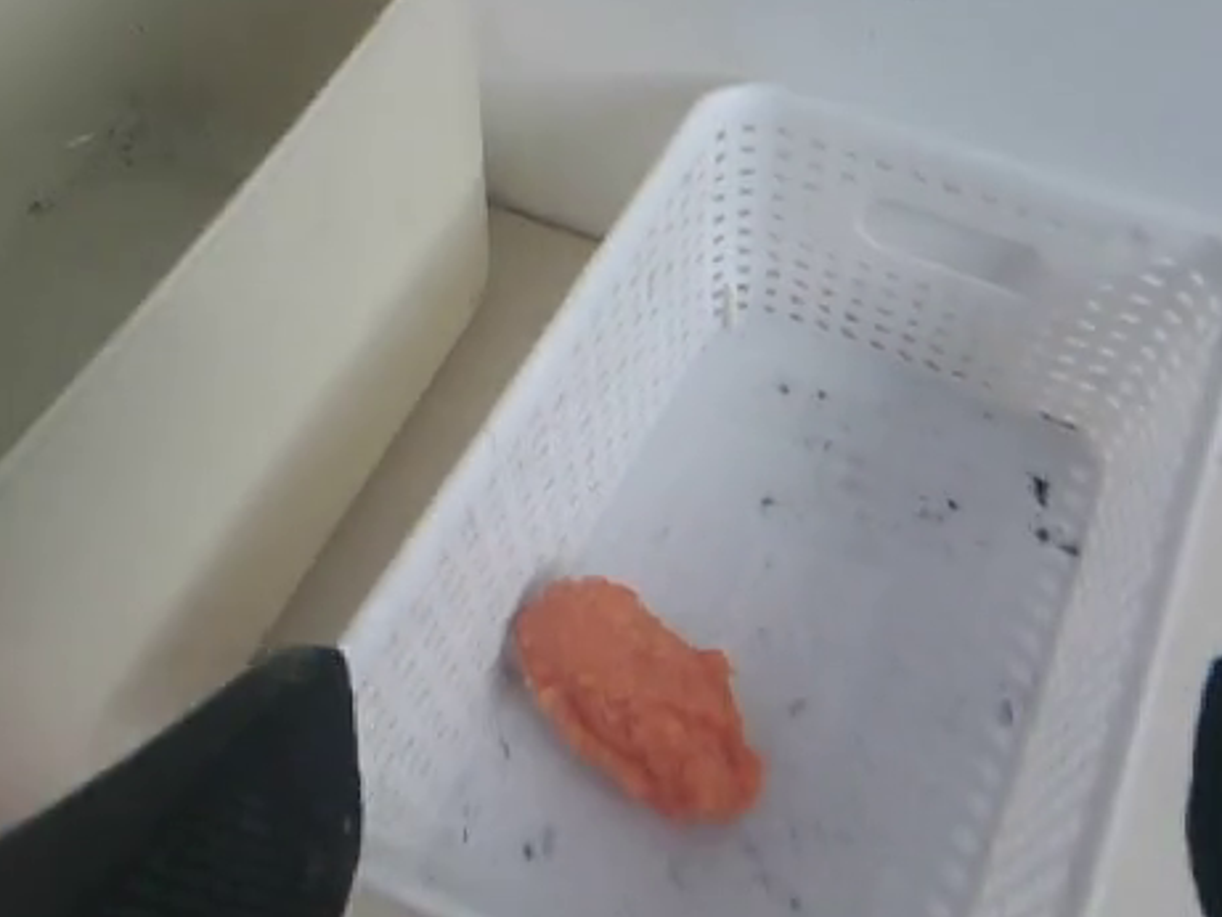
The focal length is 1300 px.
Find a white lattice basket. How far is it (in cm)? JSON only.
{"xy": [873, 393], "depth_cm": 38.7}
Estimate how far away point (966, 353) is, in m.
0.38
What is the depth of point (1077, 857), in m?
0.24
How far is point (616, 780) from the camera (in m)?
0.32
